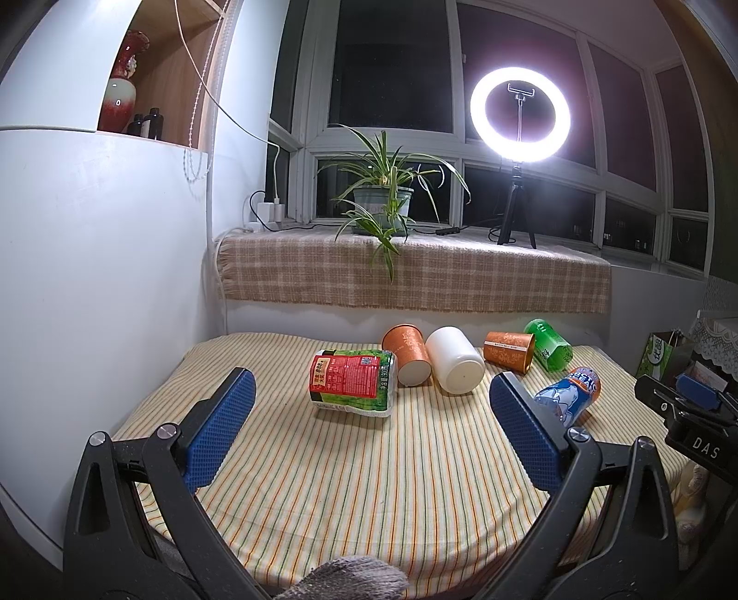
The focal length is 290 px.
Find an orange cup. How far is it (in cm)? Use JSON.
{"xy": [407, 354], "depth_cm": 40.1}
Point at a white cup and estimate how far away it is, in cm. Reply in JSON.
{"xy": [455, 366], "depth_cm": 36.8}
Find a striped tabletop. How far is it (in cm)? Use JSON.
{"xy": [323, 471], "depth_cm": 24.9}
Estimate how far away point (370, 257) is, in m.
0.546
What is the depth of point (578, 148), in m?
1.124
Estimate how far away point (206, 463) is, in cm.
6.3
